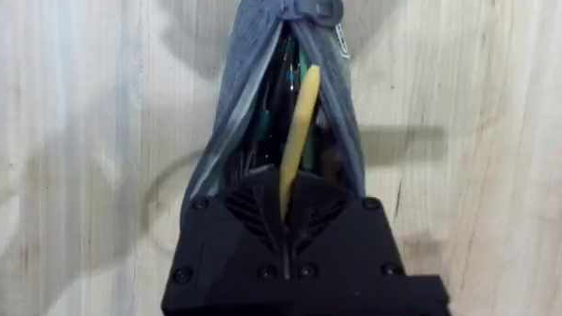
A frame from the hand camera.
Tell me if the yellow pen @ (298, 124) is nearer to the camera than 4in. (yes/no) No
Between the gaping bag @ (247, 96) and the yellow pen @ (298, 124), what's the distance? Give it in inches. Number only. 1.8
Which is farther from the spot the photo was taken from, the gaping bag @ (247, 96) or the point at (440, 172)? point at (440, 172)
Give me the depth of the point at (140, 149). Give it in inches. Number only. 11.8
How much distance separates the camera from the point at (110, 160)? Give it in inches. Number only. 11.9
